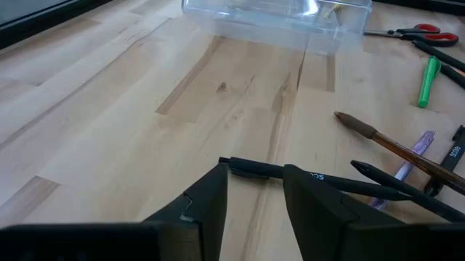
[INFO] the brown brush at (453, 180) lateral offset from the jaws: right by 0.157 m
[INFO] the brown brush at (453, 180) forward offset from fingertips along the tool axis: 0.059 m
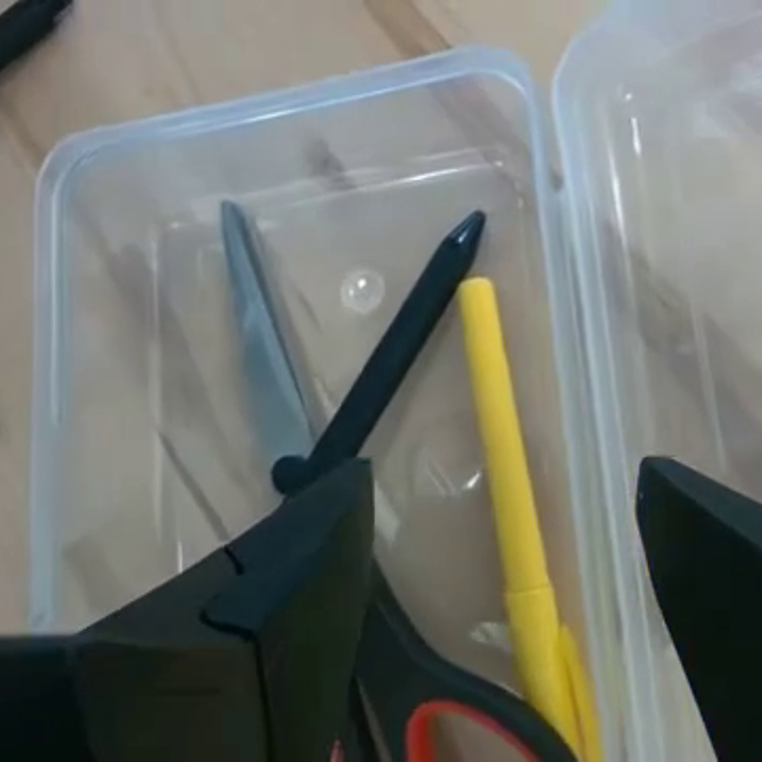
[INFO] the scissors at (413, 686) lateral offset from the jaws: left by 0.020 m
[INFO] the scissors at (413, 686) forward offset from fingertips along the tool axis: 0.025 m
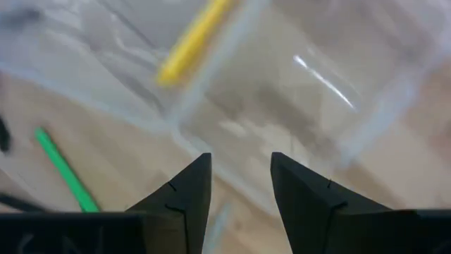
[INFO] the green marker at (88, 205) lateral offset from the jaws: left by 0.155 m
[INFO] the green marker at (88, 205) forward offset from fingertips along the tool axis: 0.100 m
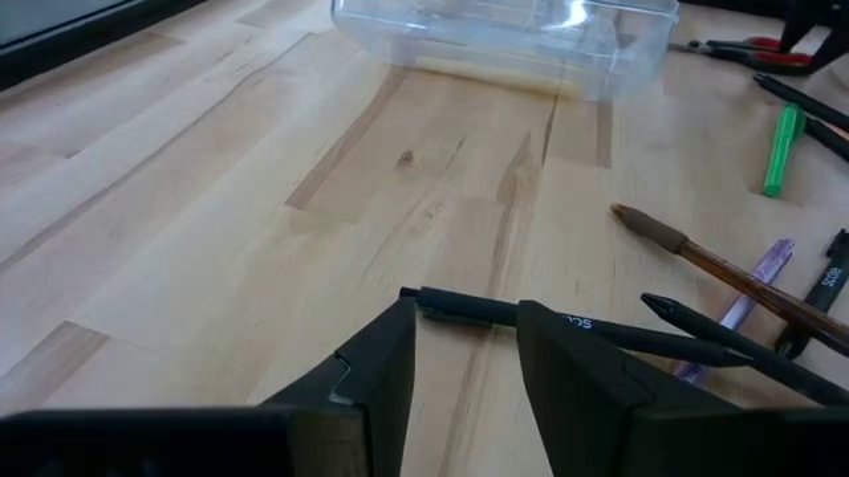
[INFO] the black pen at (791, 343) lateral offset from the jaws: right by 0.156 m
[INFO] the brown brush at (785, 305) forward offset from fingertips along the tool axis: 0.073 m
